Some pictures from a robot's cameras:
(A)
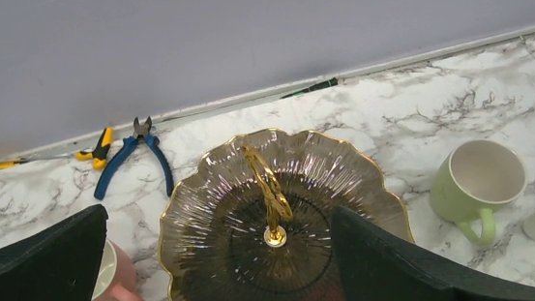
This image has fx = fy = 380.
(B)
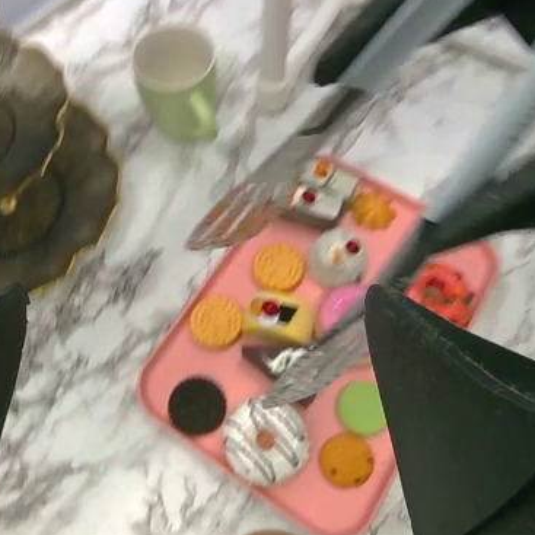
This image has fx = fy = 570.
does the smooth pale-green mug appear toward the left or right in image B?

left

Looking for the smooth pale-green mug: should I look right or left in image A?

right

